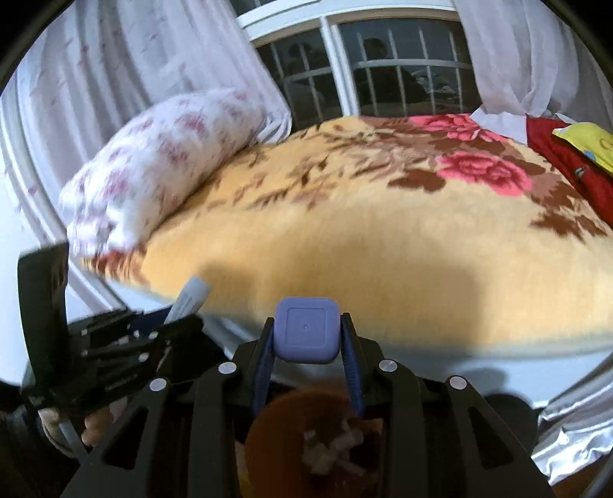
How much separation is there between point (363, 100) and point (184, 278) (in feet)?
2.72

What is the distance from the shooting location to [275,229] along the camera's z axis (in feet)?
0.95

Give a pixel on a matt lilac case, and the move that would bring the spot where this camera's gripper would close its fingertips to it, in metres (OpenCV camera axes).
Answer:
(306, 330), offset (-0.002, -0.007, -0.025)

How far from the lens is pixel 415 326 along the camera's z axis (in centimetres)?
17.1

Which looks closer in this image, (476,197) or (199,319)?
(199,319)

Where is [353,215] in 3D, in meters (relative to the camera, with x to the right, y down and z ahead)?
(0.054, -0.061, 0.275)

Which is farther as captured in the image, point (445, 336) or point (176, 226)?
point (176, 226)

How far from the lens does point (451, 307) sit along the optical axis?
0.528 feet

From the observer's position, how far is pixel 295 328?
105mm

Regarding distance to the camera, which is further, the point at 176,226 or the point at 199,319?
the point at 176,226

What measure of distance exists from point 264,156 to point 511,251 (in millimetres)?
635

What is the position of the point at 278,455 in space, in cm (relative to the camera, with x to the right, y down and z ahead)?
(-6.4, 39.8, 37.5)

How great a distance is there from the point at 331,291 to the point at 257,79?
783 millimetres

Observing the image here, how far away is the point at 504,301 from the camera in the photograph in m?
0.14

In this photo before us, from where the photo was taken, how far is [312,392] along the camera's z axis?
1.195 feet

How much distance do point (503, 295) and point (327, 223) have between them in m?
0.20

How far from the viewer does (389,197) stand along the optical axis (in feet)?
1.08

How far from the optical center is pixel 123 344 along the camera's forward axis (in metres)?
0.12
